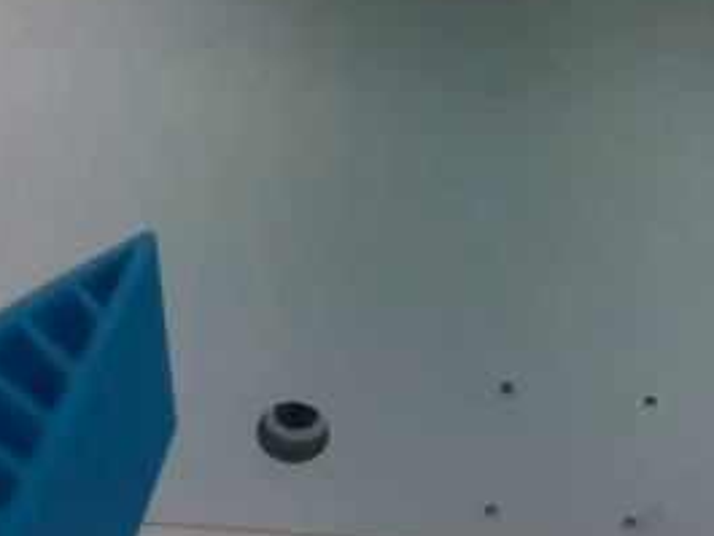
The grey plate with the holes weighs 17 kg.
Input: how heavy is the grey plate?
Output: 17 kg
Input: I need the actual distance from the spot at (623, 343) to the spot at (650, 82), not the on-screen one.
Output: Approximately 8.8 centimeters
Input: Let me know the depth of the spot at (502, 82).
Output: Approximately 45.5 centimeters
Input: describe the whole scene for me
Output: A plain grey surface fills most of the view, with one larger round hole and four small holes near the bottom. A blue ribbed wedge-shaped part, probably a gripper finger, comes in from the left edge. No loose objects are visible on the surface.
Input: Check whether the distance from the camera to the grey table plate located at (491, 82) exceeds 30 centimeters. Answer yes or no.
Output: Yes
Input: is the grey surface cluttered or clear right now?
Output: clear, no loose objects on it
Input: Could you estimate how far the spot at (163, 39) is from the camera?
Output: Approximately 45.3 centimeters
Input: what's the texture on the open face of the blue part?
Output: ribbed, with recessed slots between the ribs
